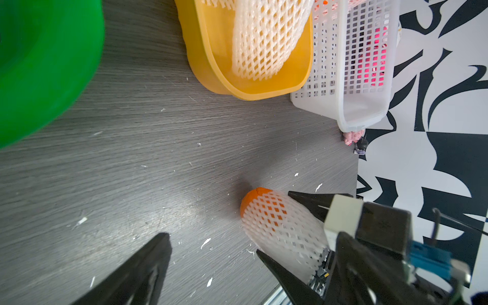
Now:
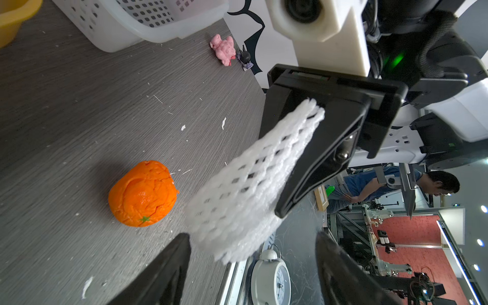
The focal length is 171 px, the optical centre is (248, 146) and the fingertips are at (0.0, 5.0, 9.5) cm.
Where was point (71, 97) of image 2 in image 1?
[265, 124]
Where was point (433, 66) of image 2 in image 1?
out of view
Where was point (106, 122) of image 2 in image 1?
[268, 146]
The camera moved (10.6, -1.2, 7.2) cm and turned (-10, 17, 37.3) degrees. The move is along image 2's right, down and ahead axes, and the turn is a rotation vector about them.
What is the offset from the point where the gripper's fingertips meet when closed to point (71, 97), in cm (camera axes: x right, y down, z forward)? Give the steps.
Same point in image 1: (265, 124)
Lens distortion: small
Corrected for the turn = (265, 124) rotated by (10, -17, -37.3) degrees = (189, 104)
Disparity in x = 189 - 71 = 118 px
Pixels from centre = 189 - 248 = -59 px
Depth = (focal length * move right - pixels from centre * move ahead) / disparity = (171 * 10.6 - (-59) * 7.2) / 118 = (1812.6 - (-424.8)) / 118 = 2237.4 / 118 = 19.0 cm
Right of the camera ~ -19.8 cm
Down from the camera ~ -5.1 cm
From the fingertips = (right, down, depth) - fingertips = (-19.8, -5.1, 19.0) - (0.0, 5.0, 9.5) = (-19.8, -10.1, 9.5) cm
Would the fingertips close on that exact spot? no
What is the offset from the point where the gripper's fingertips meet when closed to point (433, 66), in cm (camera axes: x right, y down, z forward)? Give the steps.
Same point in image 1: out of view, so can't triangulate
Depth ~ 14.7 cm
Right of the camera ~ 16.1 cm
Down from the camera ~ -6.5 cm
From the fingertips = (right, down, depth) - fingertips = (16.1, -6.5, 14.7) - (0.0, 5.0, 9.5) = (16.1, -11.5, 5.2) cm
Would the fingertips close on that exact spot? no
